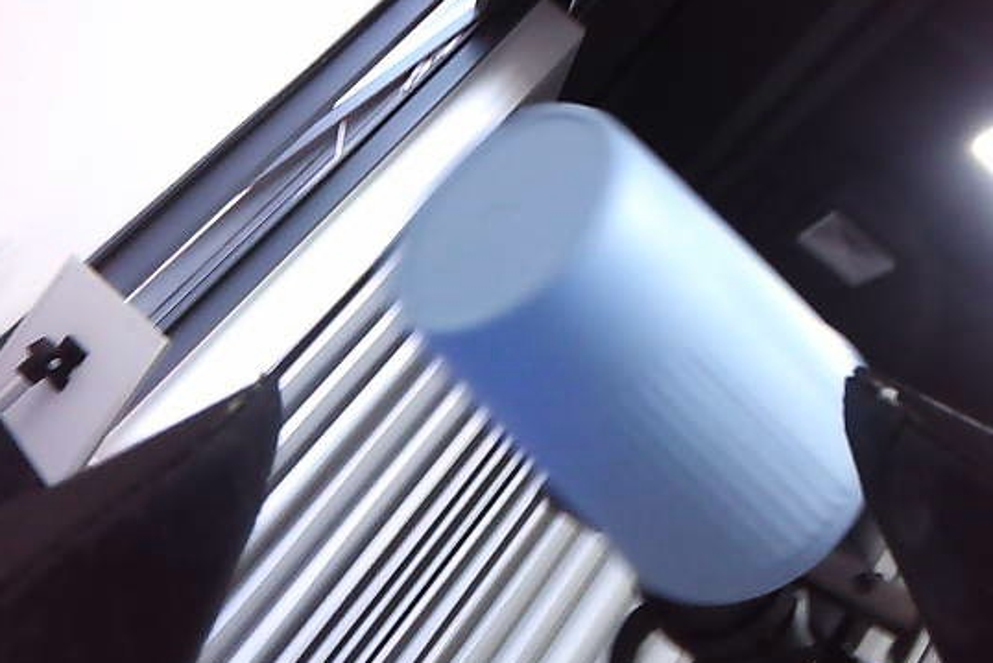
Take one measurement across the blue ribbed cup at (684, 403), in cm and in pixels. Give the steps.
Physical size: about 12.2 cm
Edges: (453, 172), (830, 550)
Size in pixels = sqrt((830 - 453)^2 + (550 - 172)^2) = 534 px
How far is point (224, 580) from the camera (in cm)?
11.3
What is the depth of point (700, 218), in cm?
18.6
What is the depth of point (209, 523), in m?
0.109
